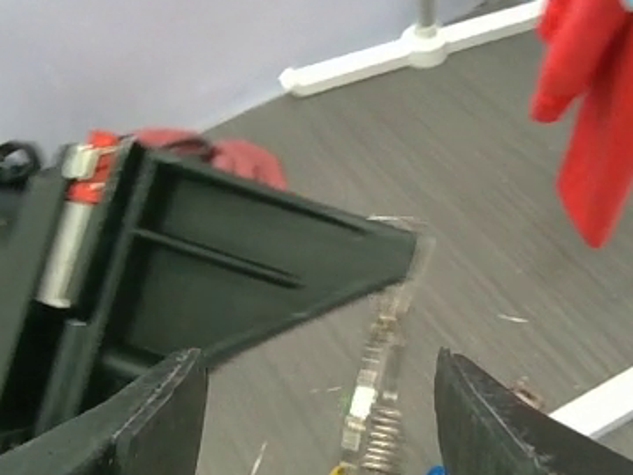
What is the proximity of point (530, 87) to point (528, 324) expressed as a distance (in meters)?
0.337

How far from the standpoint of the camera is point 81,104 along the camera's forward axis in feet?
2.723

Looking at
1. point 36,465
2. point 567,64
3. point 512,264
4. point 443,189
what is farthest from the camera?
point 443,189

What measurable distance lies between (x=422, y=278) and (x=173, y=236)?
0.486 metres

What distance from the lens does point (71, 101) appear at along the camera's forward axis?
2.699 ft

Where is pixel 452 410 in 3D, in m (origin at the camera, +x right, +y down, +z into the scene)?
(0.026, 0.033, 0.128)

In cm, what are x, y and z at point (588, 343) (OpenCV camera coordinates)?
(23.5, 9.2, 58.8)

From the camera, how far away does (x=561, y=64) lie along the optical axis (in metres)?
0.408

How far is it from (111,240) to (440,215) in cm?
55.1

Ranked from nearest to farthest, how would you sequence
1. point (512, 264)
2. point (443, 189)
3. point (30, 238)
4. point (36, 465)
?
point (36, 465) < point (30, 238) < point (512, 264) < point (443, 189)

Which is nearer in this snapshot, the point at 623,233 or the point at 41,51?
the point at 623,233

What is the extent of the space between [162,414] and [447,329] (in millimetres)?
530

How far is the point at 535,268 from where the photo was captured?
2.129ft

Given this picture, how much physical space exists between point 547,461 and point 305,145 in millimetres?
742

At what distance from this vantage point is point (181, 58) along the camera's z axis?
852 millimetres

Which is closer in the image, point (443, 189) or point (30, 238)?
point (30, 238)

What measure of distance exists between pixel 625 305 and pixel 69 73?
2.095 ft

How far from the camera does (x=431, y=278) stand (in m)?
0.658

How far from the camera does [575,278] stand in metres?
0.635

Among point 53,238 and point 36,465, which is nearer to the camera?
point 36,465

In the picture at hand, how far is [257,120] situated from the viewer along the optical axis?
2.803 feet

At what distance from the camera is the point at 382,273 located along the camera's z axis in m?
0.195

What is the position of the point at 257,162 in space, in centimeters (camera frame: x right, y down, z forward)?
(-6.4, -8.0, 76.4)
